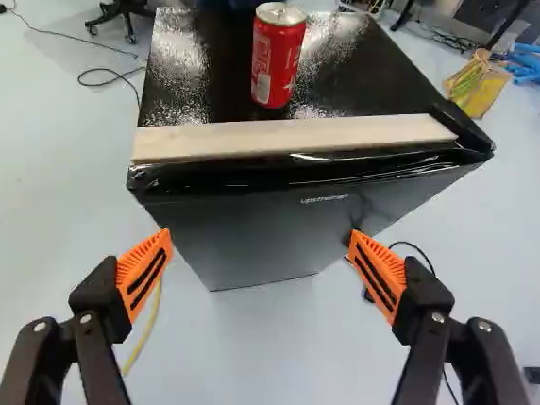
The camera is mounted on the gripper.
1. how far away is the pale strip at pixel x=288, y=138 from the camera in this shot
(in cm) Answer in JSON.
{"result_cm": 28.5}
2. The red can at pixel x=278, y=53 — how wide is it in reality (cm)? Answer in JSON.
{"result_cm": 5.5}
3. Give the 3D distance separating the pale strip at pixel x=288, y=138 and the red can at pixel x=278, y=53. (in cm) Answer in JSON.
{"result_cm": 9.5}
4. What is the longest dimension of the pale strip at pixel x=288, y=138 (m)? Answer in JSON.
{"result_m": 0.425}
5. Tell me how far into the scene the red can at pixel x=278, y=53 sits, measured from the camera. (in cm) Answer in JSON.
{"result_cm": 24.9}
